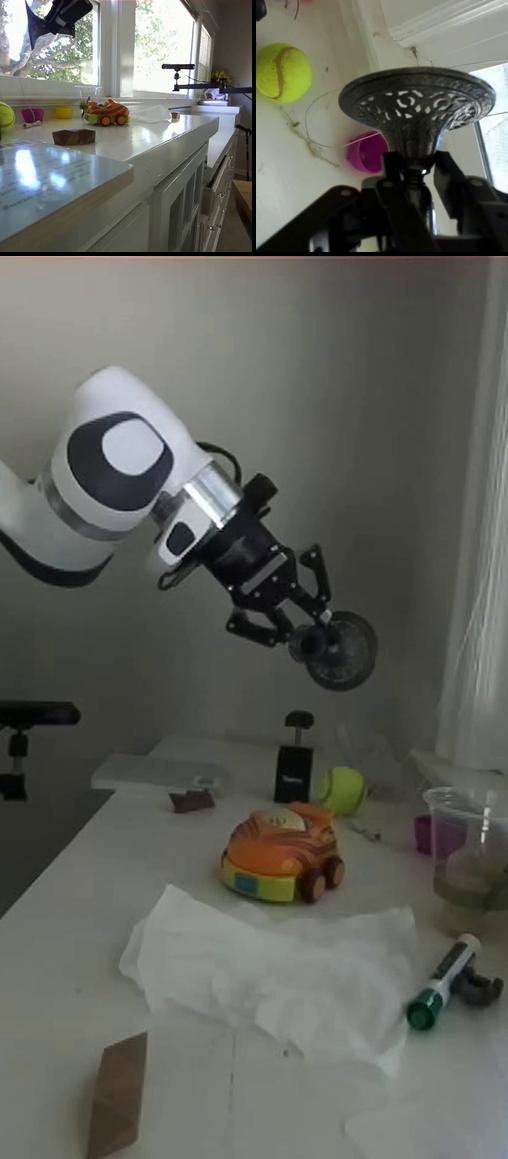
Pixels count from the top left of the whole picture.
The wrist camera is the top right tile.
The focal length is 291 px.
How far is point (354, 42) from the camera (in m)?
0.433
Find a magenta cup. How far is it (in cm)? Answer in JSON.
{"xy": [367, 153], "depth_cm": 42.4}
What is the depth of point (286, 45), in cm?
30.4
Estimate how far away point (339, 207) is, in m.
0.109
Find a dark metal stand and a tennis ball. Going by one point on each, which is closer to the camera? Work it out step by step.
Dark metal stand: pixel (422, 93), depth ~ 14.7 cm
Tennis ball: pixel (282, 72), depth ~ 30.2 cm
Comparison: 14.7 < 30.2
Closer: dark metal stand
